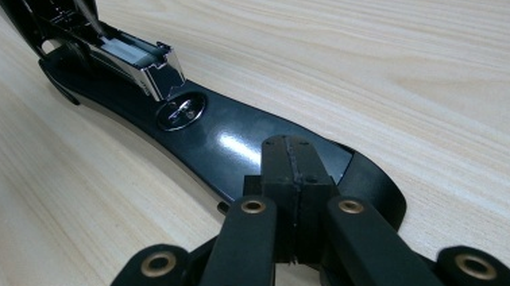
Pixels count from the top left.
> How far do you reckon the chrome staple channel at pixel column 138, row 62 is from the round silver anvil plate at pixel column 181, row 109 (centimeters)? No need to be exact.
3
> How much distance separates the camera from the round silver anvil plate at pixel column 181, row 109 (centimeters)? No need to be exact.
14
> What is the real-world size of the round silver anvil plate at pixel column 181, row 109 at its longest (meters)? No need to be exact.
0.03
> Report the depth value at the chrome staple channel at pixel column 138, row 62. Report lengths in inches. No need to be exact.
5
